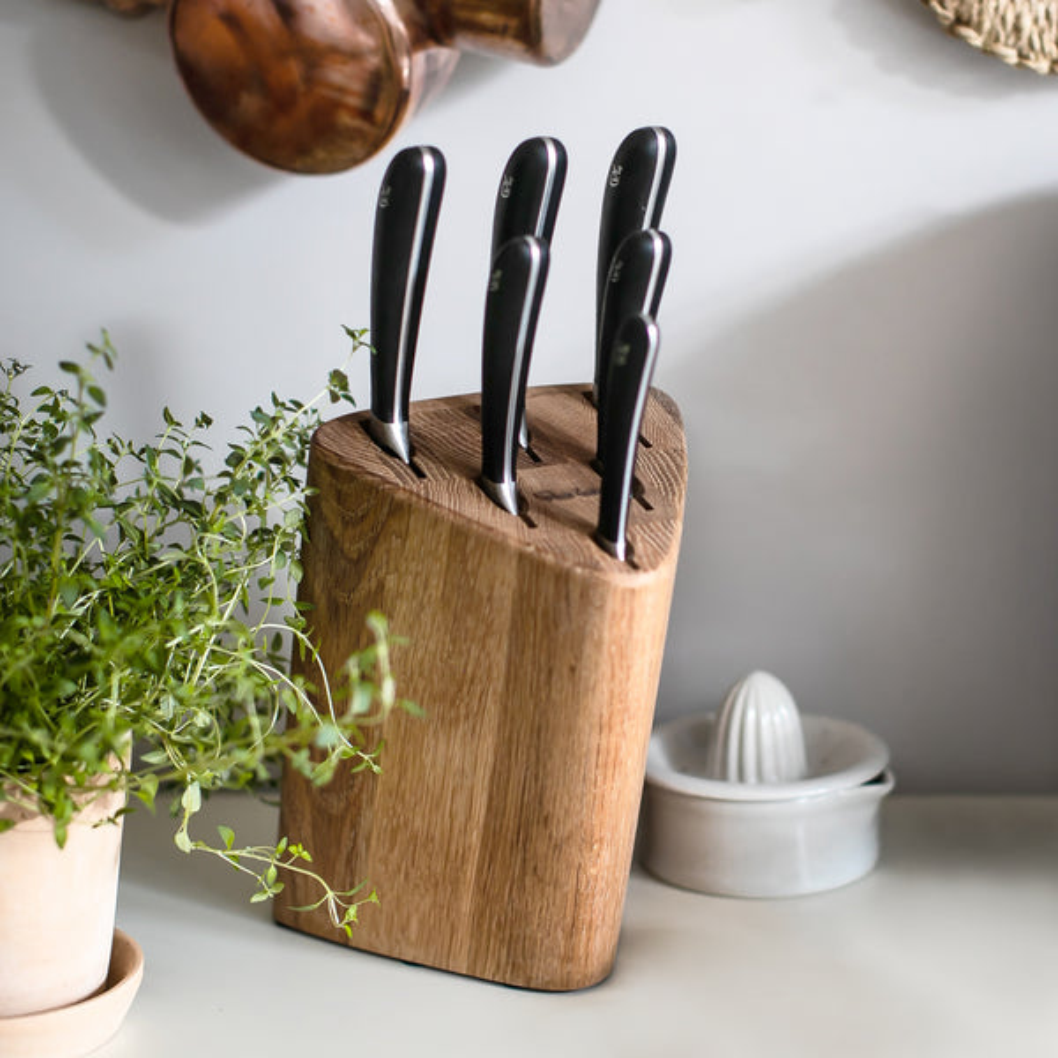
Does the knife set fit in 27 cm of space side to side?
Yes.

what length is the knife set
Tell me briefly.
Somewhere around 35.4 cm.

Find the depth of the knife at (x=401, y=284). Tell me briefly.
86.4 cm, roughly.

